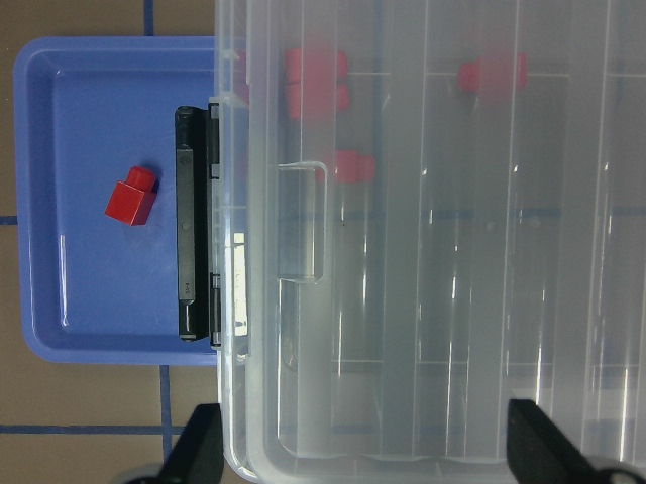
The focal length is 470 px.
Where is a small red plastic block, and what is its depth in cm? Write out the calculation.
Pixel: (133, 197)
Opposite edges: (123, 222), (145, 168)
Size in the image = √((145 − 123)² + (222 − 168)²) = 58 px
True size ≈ 5.9 cm
Distance = focal length × true size ÷ size in the image = 470 × 5.9 ÷ 58 = 47.8 cm
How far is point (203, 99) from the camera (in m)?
0.488
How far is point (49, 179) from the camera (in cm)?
49.4
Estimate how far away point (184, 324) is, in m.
0.350
